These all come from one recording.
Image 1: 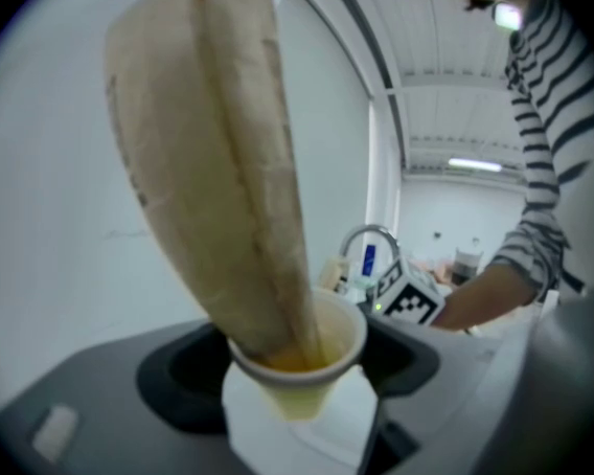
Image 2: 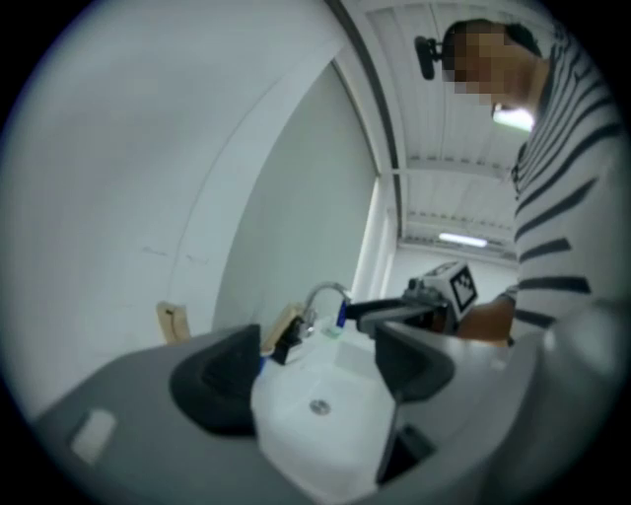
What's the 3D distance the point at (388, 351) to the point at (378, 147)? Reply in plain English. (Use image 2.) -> The distance from the point at (388, 351) to the point at (378, 147) is 6 feet.
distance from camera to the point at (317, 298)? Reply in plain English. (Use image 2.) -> From where the picture was taken, the point at (317, 298) is about 3 feet away.
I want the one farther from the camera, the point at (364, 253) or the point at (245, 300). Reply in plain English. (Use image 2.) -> For the point at (364, 253) versus the point at (245, 300), the deeper object is the point at (364, 253).
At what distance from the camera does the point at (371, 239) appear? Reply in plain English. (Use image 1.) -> From where the picture was taken, the point at (371, 239) is about 5 feet away.
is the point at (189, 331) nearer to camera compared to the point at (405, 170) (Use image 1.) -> Yes.
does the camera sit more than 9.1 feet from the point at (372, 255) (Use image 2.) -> No.
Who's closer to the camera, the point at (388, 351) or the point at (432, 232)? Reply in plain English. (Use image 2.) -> When the point at (388, 351) and the point at (432, 232) are compared by distance to the camera, the closer is the point at (388, 351).
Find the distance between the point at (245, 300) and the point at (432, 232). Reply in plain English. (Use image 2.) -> In the real scene, the point at (245, 300) and the point at (432, 232) are separated by 15 feet, point to point.
